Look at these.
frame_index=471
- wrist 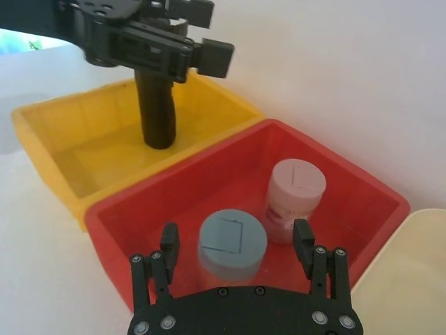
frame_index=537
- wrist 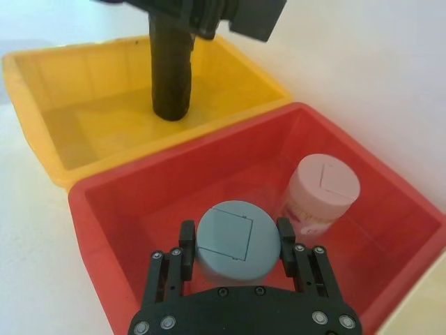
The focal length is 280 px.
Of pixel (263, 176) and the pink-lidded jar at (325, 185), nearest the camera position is the pink-lidded jar at (325, 185).
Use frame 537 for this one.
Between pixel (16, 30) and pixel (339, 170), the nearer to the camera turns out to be pixel (339, 170).
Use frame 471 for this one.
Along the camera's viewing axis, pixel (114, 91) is 14.5 inches out.
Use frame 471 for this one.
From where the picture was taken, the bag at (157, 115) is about 13.5 inches away.
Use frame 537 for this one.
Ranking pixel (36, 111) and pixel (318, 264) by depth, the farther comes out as pixel (36, 111).
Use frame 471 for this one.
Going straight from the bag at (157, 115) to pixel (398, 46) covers 10.5 inches.
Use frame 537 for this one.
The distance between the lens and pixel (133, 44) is 12.7 inches.
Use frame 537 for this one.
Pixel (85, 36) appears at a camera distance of 17.3 inches.
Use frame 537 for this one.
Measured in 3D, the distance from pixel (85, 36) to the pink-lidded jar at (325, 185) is 17.3 inches.
